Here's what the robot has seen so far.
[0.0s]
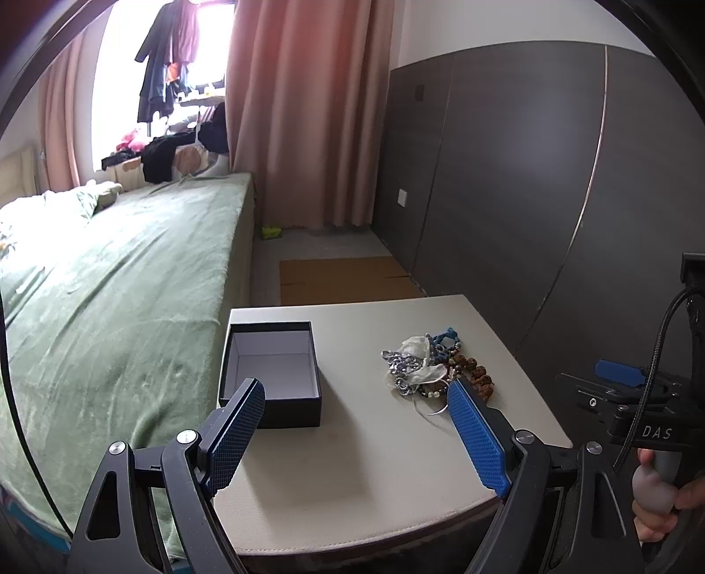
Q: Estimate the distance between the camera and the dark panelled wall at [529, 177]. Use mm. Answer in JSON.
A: {"result_mm": 599}
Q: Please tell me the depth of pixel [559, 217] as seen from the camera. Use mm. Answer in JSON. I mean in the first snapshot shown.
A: {"result_mm": 535}
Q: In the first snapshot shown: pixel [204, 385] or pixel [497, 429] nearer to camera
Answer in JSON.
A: {"result": "pixel [497, 429]"}
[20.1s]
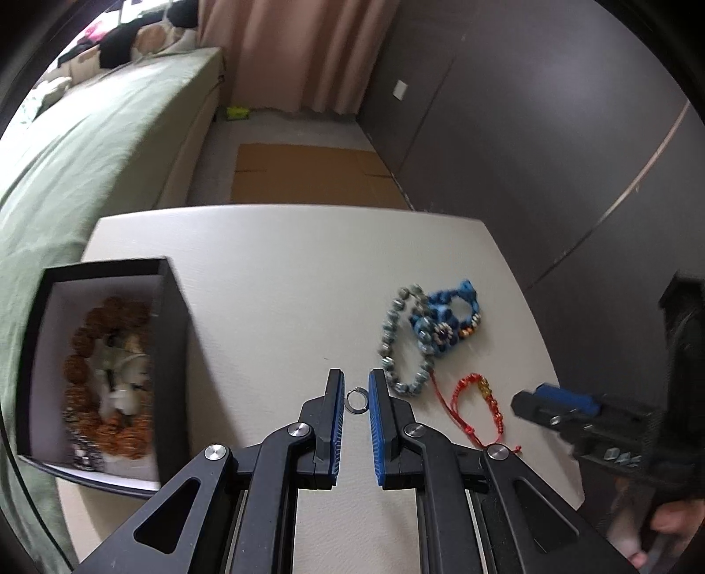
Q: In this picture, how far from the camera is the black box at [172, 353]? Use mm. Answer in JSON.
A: {"result_mm": 114}
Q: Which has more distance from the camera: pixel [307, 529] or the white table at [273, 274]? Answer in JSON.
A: {"result": "white table at [273, 274]"}
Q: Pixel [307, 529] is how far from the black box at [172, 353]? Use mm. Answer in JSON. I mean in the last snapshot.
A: {"result_mm": 120}
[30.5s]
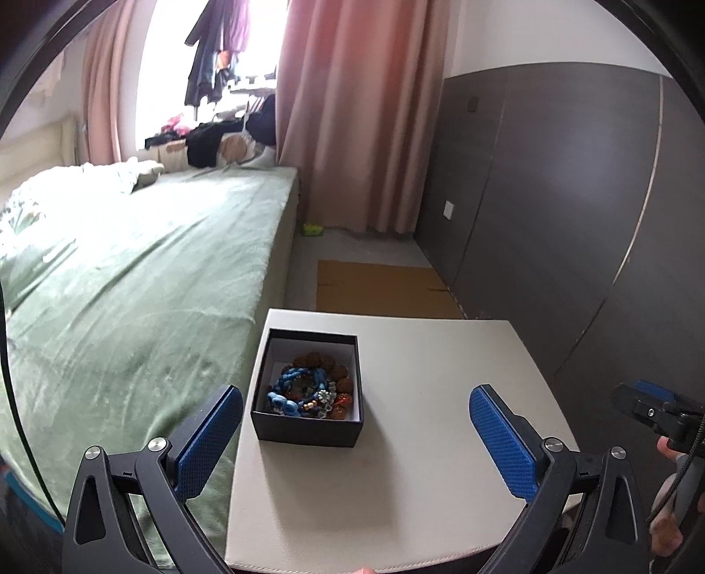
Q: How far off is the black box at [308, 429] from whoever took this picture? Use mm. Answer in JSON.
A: {"result_mm": 224}
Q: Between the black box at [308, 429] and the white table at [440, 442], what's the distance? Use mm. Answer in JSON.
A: {"result_mm": 151}
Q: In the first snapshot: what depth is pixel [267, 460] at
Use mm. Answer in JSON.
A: {"result_mm": 232}
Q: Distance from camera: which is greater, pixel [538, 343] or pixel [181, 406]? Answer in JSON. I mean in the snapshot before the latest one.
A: {"result": "pixel [538, 343]"}
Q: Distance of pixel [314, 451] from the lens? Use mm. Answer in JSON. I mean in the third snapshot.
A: {"result_mm": 244}
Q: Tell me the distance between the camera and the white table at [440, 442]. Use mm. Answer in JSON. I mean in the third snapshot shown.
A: {"result_mm": 268}
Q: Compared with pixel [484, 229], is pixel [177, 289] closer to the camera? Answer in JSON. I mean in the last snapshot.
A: {"result": true}
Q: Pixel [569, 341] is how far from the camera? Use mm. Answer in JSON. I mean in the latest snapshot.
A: {"result_mm": 582}
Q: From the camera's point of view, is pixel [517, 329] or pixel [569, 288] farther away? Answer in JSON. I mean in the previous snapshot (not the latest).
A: {"result": "pixel [569, 288]"}
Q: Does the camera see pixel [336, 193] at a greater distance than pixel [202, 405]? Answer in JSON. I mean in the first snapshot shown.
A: {"result": true}
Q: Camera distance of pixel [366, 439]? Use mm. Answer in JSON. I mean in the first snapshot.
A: {"result_mm": 268}
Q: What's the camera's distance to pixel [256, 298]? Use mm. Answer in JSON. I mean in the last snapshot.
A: {"result_mm": 442}
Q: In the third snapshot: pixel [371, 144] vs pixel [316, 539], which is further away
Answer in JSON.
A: {"result": "pixel [371, 144]"}
